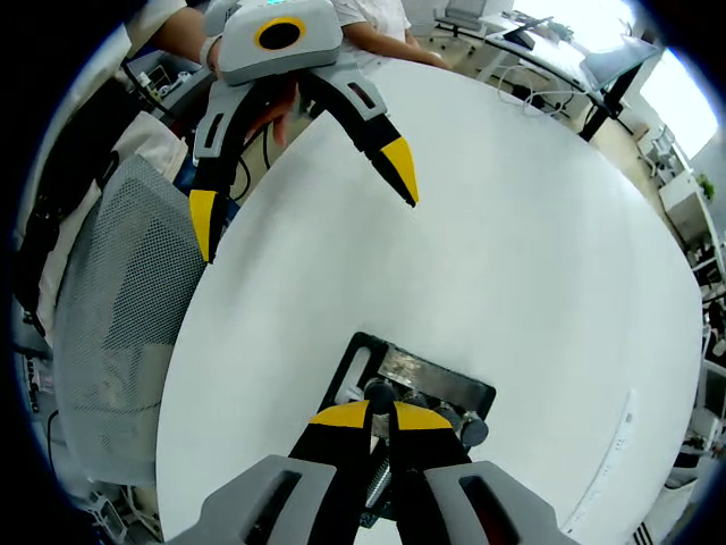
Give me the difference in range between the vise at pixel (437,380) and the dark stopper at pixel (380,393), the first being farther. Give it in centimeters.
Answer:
3.4 centimetres.
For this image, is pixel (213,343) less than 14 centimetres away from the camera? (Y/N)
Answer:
N.
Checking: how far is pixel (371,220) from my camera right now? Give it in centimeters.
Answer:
23.1 centimetres.
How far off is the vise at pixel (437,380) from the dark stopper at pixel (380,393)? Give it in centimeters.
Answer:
5.3 centimetres.
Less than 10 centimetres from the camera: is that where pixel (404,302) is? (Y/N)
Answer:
N.
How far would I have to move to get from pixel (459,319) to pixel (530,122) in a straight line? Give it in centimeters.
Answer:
39.0 centimetres.
